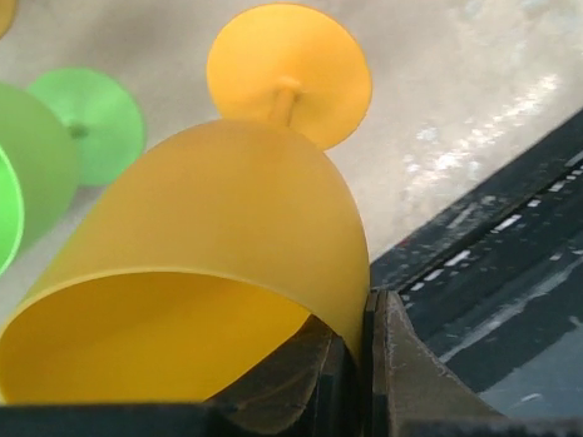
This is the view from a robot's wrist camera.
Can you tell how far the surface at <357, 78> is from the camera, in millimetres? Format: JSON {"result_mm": 243}
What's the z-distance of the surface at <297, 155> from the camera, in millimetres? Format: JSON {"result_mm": 144}
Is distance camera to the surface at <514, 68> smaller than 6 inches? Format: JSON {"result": false}
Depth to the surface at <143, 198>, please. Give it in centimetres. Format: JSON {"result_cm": 12.1}
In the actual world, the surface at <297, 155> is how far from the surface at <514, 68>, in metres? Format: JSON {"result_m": 0.265}
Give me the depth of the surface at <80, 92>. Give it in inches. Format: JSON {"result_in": 14.1}
